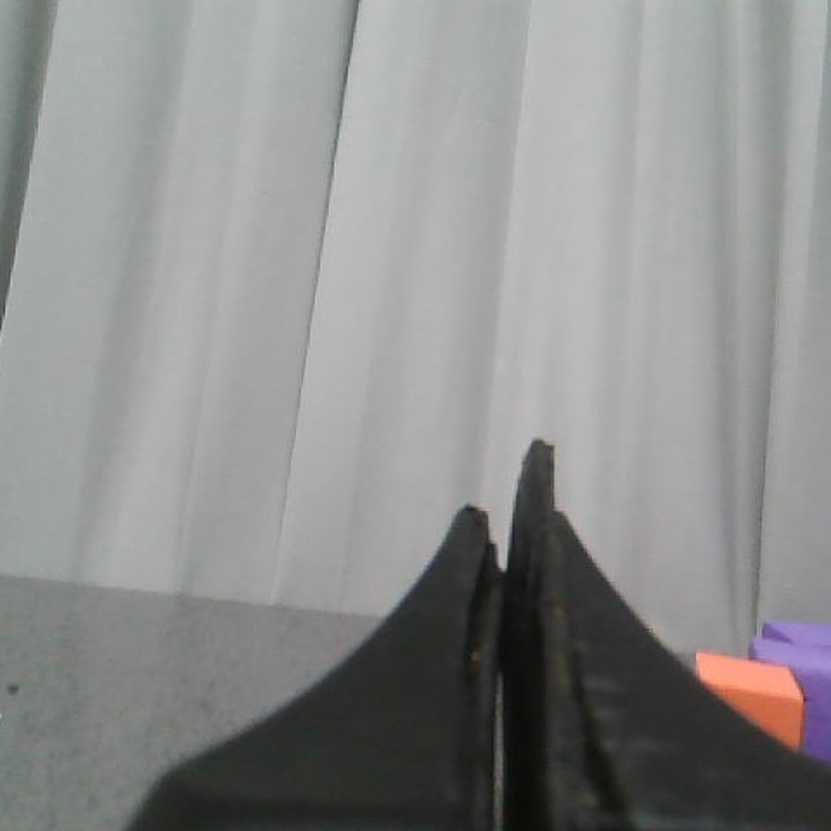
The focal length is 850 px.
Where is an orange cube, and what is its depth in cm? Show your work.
Location: (762, 691)
Opposite edges: (711, 653), (804, 719)
Apparent size = √((804 - 711)² + (719 - 653)²) = 114 px
Physical size ≈ 7.3 cm
Distance from the camera = focal length × physical size / apparent size = 850 × 7.3 / 114 = 54.4 cm
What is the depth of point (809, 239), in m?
0.76
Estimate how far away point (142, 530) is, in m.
0.79
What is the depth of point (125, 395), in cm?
80.6
